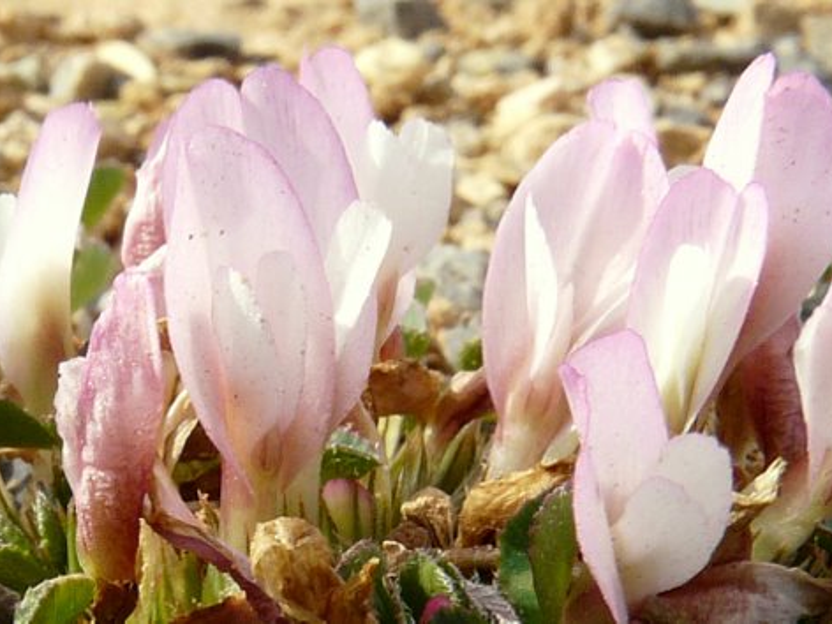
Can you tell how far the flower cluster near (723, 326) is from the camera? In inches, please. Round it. ~4in
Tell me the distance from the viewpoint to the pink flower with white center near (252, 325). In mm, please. ~91mm
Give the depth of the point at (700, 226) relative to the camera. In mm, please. ~93mm
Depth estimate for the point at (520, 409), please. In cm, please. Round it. ~10cm
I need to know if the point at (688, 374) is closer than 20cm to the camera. yes
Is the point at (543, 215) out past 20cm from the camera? no
